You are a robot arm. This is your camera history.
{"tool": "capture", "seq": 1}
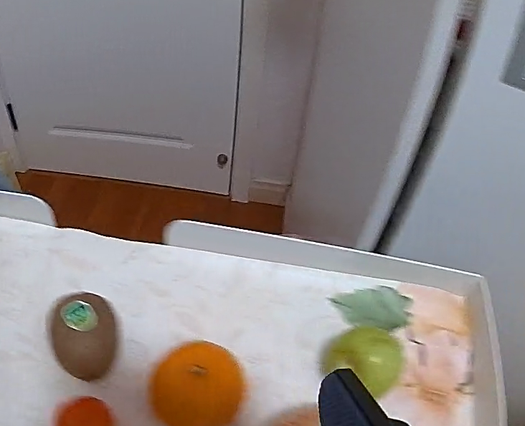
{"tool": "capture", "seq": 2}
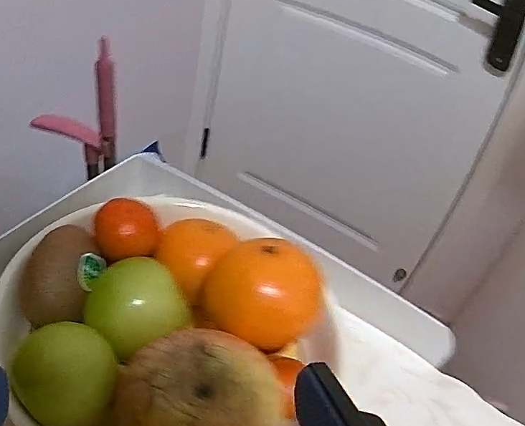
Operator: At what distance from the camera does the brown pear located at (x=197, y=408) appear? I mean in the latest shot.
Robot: 14.9 centimetres
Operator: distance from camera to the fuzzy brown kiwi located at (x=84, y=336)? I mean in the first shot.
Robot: 25.5 centimetres
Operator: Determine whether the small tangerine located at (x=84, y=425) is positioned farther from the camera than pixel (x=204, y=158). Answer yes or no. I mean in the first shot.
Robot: No
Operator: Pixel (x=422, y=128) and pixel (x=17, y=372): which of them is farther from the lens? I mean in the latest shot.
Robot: Pixel (x=422, y=128)
